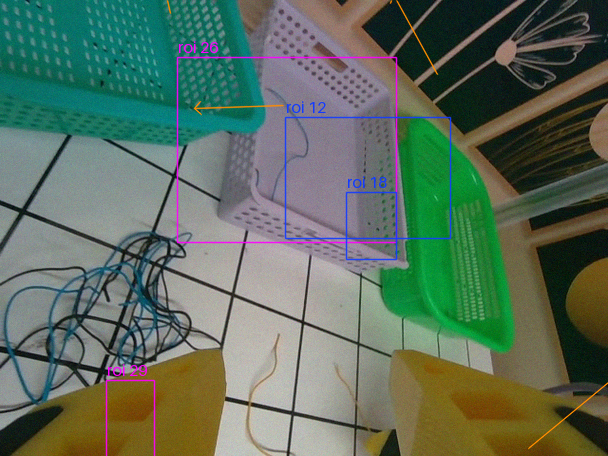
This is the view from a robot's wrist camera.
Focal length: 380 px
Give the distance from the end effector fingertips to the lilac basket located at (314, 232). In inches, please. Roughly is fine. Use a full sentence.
Right now, the lilac basket located at (314, 232) is 12 inches from the gripper tips.
